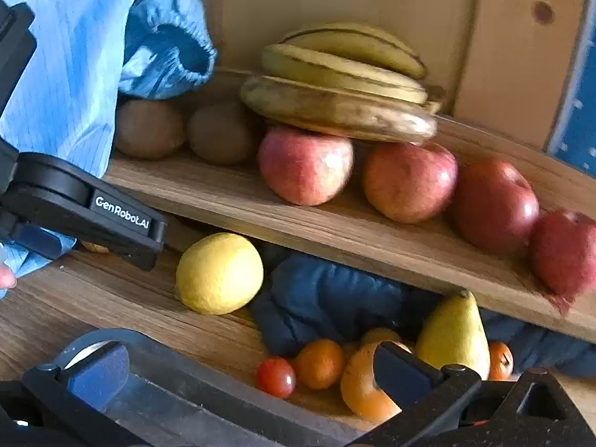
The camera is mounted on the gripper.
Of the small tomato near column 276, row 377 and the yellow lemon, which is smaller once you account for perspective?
small tomato
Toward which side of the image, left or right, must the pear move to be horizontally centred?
left
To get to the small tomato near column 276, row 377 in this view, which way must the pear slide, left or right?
left
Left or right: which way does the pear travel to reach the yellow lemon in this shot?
left
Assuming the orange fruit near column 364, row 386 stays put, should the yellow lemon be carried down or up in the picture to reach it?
down
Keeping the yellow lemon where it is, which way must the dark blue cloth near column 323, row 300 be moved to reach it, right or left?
left
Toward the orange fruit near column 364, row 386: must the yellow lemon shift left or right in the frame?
right
